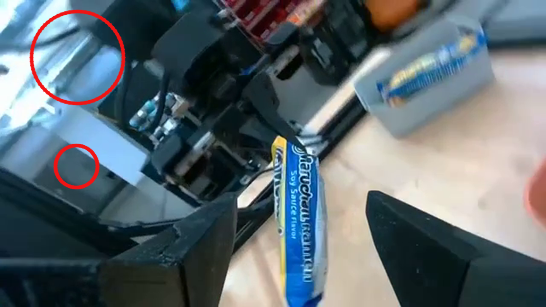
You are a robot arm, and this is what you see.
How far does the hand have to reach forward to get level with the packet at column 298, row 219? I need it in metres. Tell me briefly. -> 0.077m.
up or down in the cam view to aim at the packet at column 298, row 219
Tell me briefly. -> Direction: down.
